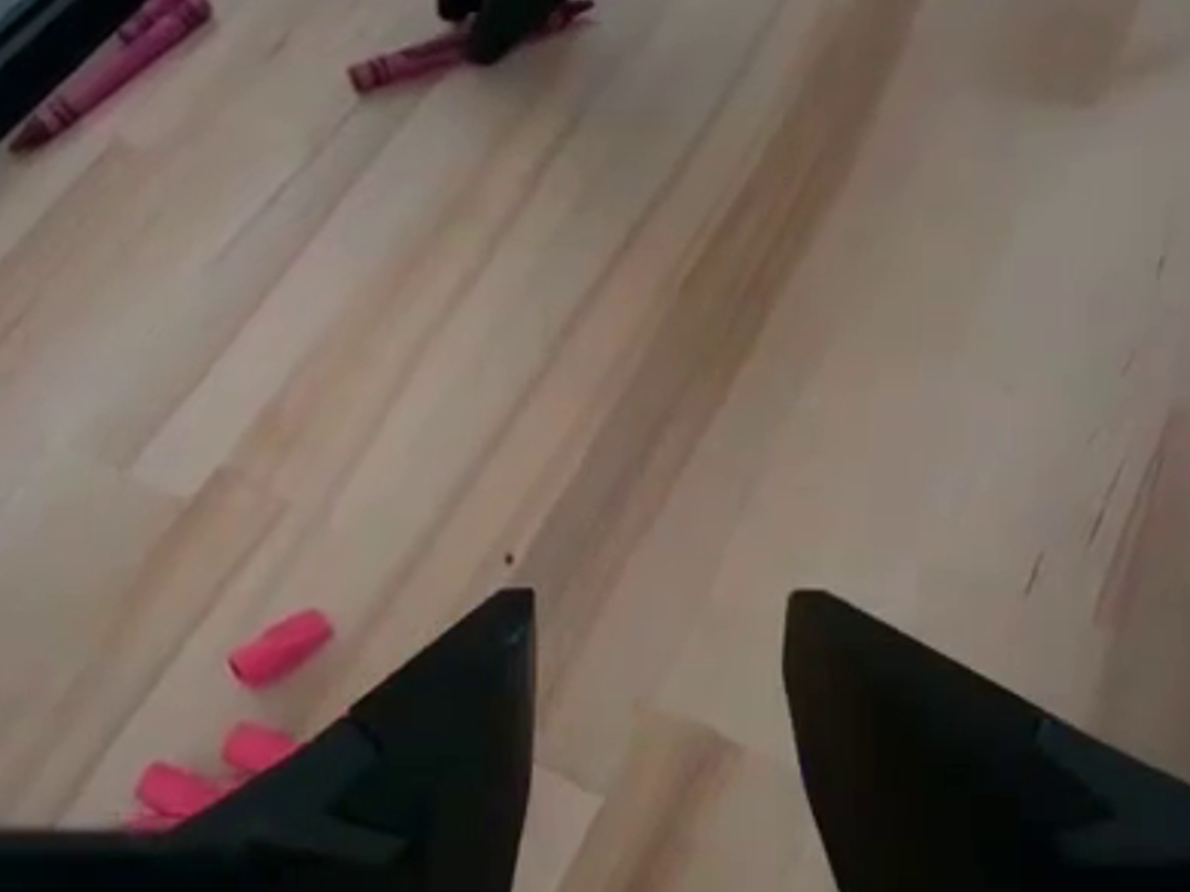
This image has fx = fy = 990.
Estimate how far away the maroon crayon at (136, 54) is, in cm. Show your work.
Actual size ~ 8.9 cm
Edges: (11, 148), (206, 2)
Size in the image = sqrt((206 - 11)**2 + (148 - 2)**2) = 244 px
Depth = focal length * actual size / size in the image = 990 * 8.9 / 244 = 36.1 cm
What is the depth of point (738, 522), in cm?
26.0
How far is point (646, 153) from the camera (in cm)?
32.6
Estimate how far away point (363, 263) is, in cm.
31.1
